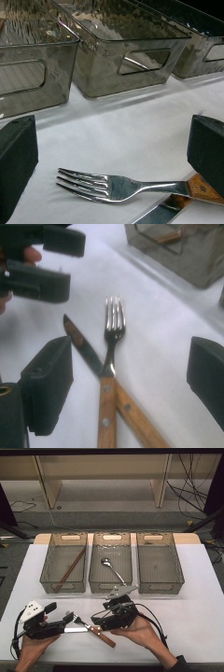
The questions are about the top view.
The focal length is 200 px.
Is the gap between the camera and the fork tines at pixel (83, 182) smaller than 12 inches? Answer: Yes
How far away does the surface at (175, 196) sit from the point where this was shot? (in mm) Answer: 173 millimetres
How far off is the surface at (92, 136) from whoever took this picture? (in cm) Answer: 20.4 centimetres
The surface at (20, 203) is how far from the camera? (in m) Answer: 0.138 metres
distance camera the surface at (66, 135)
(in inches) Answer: 7.7 inches
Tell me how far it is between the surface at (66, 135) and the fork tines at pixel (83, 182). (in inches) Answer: 2.0 inches
